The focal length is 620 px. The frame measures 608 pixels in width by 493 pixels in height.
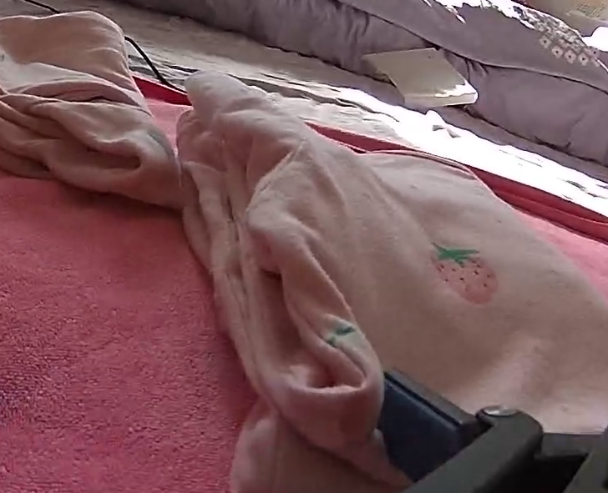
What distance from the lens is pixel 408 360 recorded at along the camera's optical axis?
18.0cm

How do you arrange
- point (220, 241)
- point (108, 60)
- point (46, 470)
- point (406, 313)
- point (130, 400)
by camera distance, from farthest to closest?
point (108, 60), point (220, 241), point (406, 313), point (130, 400), point (46, 470)

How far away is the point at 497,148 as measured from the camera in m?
0.843

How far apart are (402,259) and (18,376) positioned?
12.0 centimetres

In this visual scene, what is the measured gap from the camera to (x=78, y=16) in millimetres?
378

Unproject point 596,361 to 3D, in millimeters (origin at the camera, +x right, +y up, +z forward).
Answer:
(107, -41, 204)

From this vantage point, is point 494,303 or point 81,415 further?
point 494,303

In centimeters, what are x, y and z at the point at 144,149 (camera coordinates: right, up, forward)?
(-6.3, 3.9, 24.0)

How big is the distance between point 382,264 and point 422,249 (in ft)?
0.084

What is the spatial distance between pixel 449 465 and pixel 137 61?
0.577m

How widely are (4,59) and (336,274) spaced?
10.57 inches

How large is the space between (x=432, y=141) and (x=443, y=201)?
1.557 feet

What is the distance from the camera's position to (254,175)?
0.736ft

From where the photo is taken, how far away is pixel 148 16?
914mm

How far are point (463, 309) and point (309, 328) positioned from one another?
6.8 cm

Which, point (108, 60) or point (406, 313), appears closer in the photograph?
point (406, 313)

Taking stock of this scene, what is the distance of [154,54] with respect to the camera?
2.183ft

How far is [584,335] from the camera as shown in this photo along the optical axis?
8.31 inches

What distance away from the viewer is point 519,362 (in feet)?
0.639

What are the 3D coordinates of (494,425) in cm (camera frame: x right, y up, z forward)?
(3.3, -3.0, 10.1)

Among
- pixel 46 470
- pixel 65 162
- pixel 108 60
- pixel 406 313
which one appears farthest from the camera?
pixel 108 60

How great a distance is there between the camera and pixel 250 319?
17.7cm
